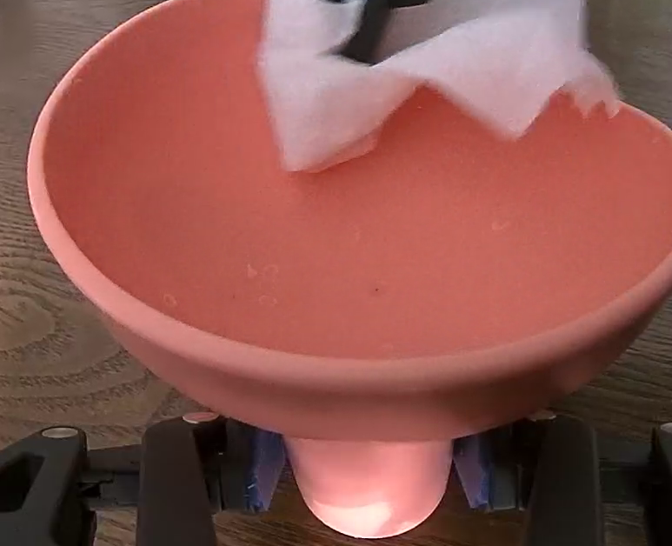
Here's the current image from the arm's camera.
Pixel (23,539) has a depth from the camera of 6.3cm.
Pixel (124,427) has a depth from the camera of 16.9cm.
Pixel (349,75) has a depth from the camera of 16.1cm.
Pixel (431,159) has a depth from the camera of 16.5cm.
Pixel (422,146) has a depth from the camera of 16.6cm.
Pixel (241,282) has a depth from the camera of 15.4cm.
